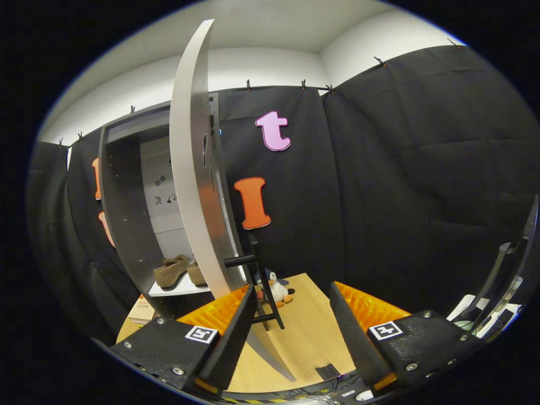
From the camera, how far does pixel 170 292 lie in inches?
17.18

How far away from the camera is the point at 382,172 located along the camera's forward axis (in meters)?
0.731

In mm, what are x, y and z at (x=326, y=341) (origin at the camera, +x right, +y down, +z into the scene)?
(157, 485, 387)

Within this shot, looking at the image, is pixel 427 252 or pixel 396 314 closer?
pixel 396 314

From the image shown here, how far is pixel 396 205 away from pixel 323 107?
79.3 cm

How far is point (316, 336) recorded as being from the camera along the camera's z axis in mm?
420

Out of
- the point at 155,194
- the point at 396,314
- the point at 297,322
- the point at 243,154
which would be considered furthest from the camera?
the point at 243,154

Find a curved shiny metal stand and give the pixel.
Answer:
[494,278]

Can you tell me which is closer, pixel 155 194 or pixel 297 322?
pixel 297 322

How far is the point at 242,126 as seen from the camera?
88.7 centimetres

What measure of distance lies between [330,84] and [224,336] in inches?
57.20

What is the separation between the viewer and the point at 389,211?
718mm

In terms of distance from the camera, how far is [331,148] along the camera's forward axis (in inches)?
38.41

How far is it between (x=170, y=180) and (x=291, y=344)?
2.669 ft

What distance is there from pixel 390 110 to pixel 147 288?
4.037ft

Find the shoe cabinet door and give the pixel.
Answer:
(195, 186)

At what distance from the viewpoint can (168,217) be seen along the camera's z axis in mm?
674

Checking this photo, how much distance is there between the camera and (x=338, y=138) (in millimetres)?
952

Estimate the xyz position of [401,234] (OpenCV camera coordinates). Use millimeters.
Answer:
(582, 161, 656)

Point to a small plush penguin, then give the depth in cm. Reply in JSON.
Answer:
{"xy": [278, 291], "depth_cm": 64.3}
